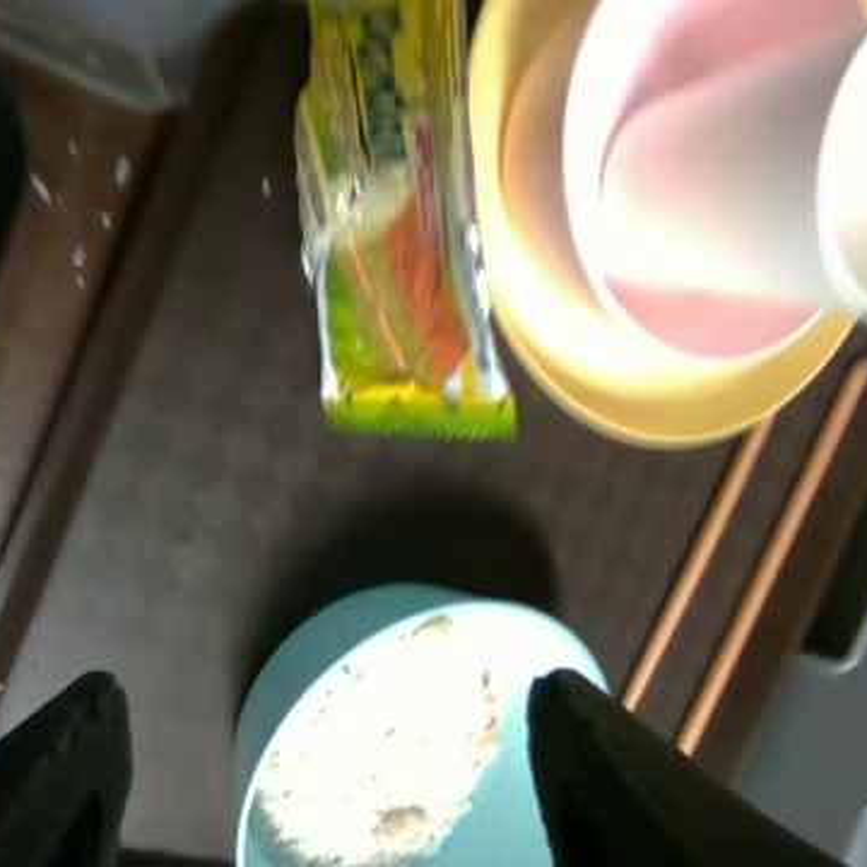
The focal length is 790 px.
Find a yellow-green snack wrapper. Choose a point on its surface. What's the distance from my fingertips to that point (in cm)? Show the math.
Where the fingertips would meet: at (317, 712), depth: about 9.5 cm
Yellow-green snack wrapper: at (391, 251), depth: about 21.3 cm
Ahead = object depth - fingertip depth = 21.3 - 9.5 = 11.8 cm
Right of the fingertips: about 1.9 cm
Down from the fingertips: about -8.4 cm
Distance = sqrt(ahead^2 + right^2 + down^2) = sqrt(11.8^2 + 1.9^2 + (-8.4)^2) = 14.6 cm
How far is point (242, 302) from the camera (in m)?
0.219
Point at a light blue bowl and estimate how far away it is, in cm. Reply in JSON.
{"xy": [369, 615], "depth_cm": 22.8}
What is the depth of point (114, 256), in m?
0.205
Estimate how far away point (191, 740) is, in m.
0.239
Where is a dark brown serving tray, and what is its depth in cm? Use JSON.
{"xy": [217, 514], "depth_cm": 22.8}
